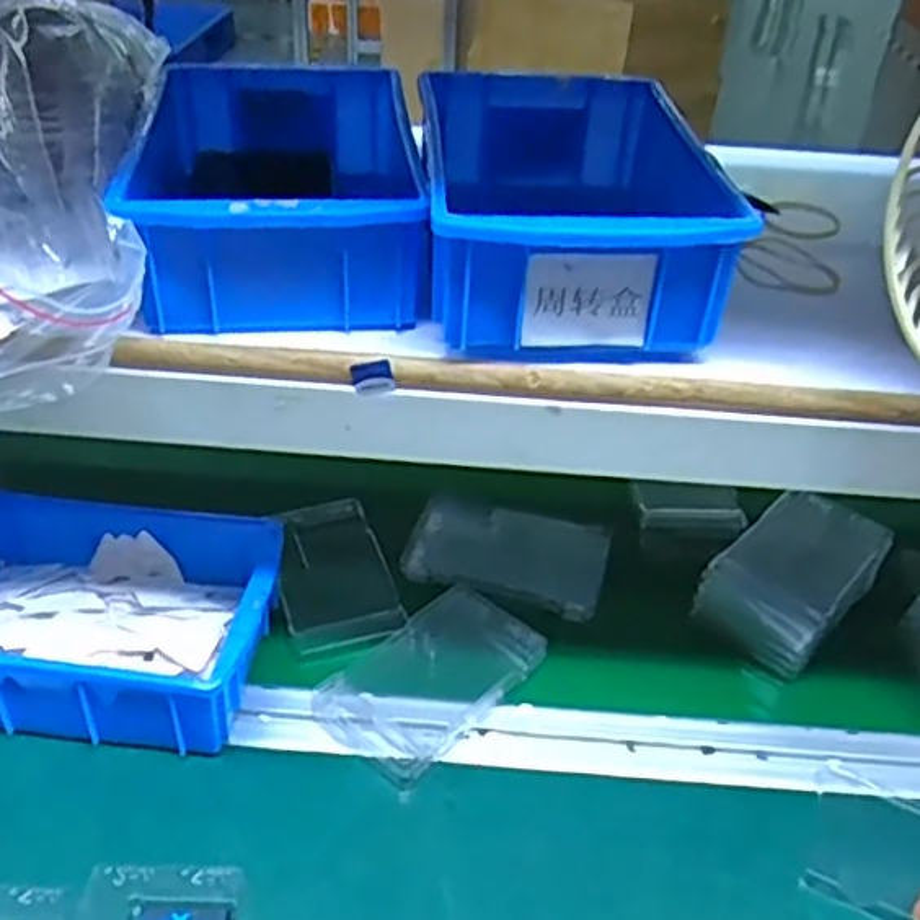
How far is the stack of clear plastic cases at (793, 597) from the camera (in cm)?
61.9
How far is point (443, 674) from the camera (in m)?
0.55
